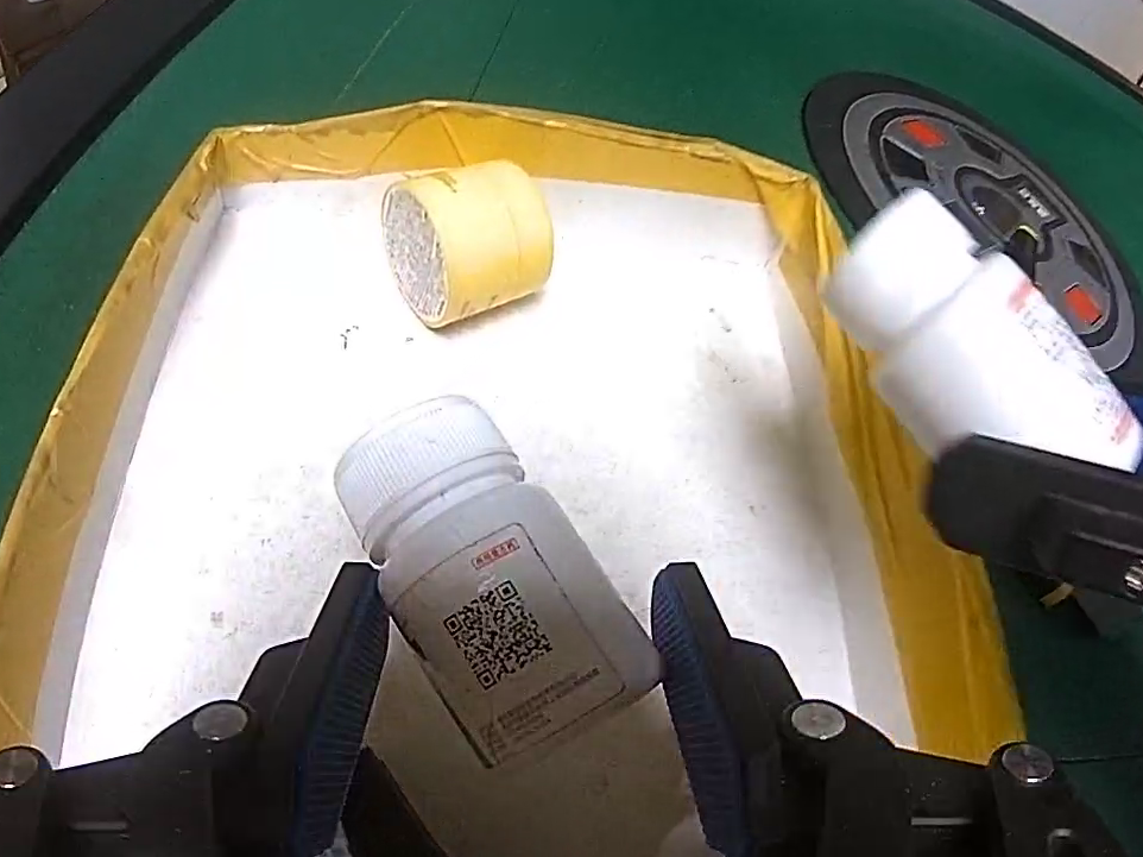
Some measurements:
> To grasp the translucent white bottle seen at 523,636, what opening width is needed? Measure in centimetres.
3.0 centimetres
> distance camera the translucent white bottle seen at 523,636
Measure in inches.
3.8 inches
